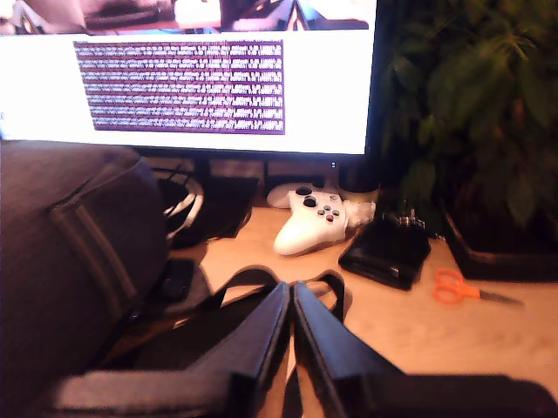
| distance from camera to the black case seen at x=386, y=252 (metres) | 0.515 |
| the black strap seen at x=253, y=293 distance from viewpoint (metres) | 0.461 |
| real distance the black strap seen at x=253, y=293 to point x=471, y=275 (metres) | 0.271 |
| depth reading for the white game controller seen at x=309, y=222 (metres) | 0.541 |
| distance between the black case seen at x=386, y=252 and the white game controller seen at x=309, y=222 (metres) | 0.110 |
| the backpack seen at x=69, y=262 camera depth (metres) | 0.341 |
